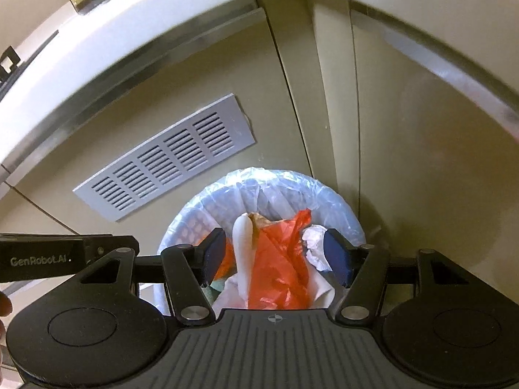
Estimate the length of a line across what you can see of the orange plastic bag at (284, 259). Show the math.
Actual span ≈ 5.8 cm
Endpoints: (254, 259), (306, 259)
Span in the image = 306 - 254 = 52 px
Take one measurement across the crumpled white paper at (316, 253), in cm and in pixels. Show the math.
Actual span ≈ 5.4 cm
Endpoints: (313, 224), (318, 271)
Span in the image = √((318 - 313)² + (271 - 224)²) = 47 px
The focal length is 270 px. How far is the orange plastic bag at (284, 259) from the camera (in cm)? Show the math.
Depth = focal length · actual span / span in the image = 270 · 5.8 / 52 = 30.1 cm
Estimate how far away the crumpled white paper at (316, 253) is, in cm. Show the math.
Depth = focal length · actual span / span in the image = 270 · 5.4 / 47 = 31.0 cm
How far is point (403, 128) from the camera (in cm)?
20.2
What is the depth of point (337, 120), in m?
0.341
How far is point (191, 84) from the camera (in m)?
0.253
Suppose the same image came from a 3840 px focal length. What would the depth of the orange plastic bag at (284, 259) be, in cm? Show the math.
Depth = focal length · actual span / span in the image = 3840 · 5.8 / 52 = 428.3 cm
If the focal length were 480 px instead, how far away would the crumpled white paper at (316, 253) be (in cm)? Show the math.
Depth = focal length · actual span / span in the image = 480 · 5.4 / 47 = 55.1 cm
